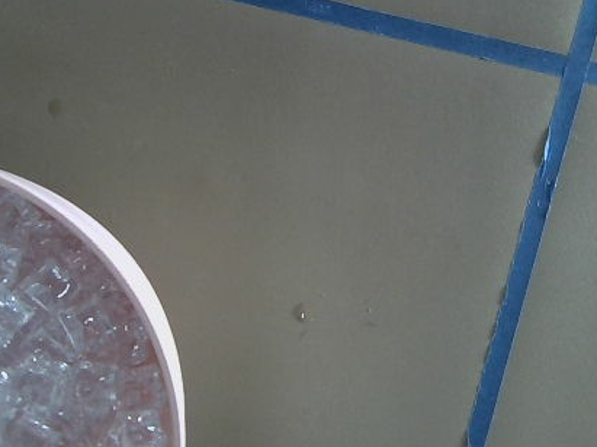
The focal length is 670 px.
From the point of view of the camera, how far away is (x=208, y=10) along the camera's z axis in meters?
0.31

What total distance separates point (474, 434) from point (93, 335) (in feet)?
0.61

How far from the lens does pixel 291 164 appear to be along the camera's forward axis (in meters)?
0.32

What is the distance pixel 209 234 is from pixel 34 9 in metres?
0.13

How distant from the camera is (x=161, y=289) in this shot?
328 mm

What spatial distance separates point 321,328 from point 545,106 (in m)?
0.15

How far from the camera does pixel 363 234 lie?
1.055 feet

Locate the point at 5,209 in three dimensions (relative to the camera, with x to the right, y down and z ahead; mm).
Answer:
(-122, -6, 280)

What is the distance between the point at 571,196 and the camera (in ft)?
1.04

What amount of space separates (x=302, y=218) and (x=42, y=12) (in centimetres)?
15.6

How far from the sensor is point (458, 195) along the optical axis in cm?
31.8

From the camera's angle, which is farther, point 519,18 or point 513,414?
point 513,414

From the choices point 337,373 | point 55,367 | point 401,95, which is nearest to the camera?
point 55,367

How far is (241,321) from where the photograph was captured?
0.33 metres

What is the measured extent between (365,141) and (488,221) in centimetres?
7.0

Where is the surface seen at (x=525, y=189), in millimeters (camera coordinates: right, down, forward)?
(107, -16, 317)

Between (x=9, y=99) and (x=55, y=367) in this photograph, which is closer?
(x=55, y=367)

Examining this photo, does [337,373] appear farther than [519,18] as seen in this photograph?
Yes

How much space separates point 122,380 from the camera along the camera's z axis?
29.0cm

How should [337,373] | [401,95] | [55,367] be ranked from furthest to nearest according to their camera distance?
1. [337,373]
2. [401,95]
3. [55,367]

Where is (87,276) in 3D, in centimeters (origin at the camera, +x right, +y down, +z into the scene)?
(-8.7, 2.2, 28.1)

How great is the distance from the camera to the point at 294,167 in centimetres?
31.8

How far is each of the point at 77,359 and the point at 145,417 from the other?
0.04 metres
